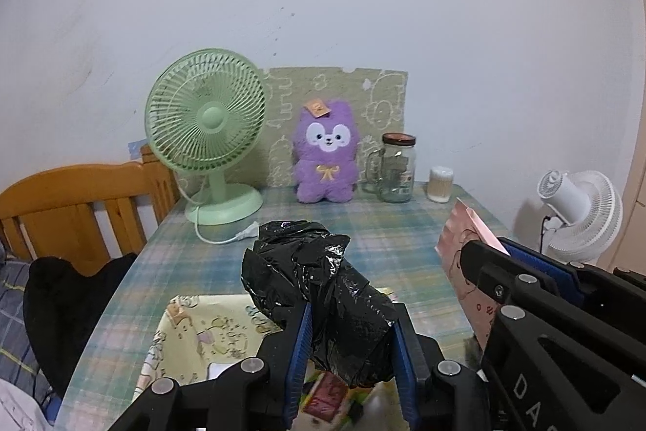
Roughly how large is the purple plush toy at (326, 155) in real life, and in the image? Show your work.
Real size ≈ 17.9 cm
Edge pixels: (326, 115), (327, 198)
Size in pixels = √((327 − 326)² + (198 − 115)²) = 83 px
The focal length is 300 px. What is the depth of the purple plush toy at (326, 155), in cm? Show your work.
Depth = focal length × real size ÷ size in pixels = 300 × 17.9 ÷ 83 = 64.7 cm
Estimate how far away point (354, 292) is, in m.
0.117
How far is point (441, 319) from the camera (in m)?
0.355
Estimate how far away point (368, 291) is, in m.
0.119
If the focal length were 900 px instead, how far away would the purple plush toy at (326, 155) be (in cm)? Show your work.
Depth = focal length × real size ÷ size in pixels = 900 × 17.9 ÷ 83 = 194.1 cm
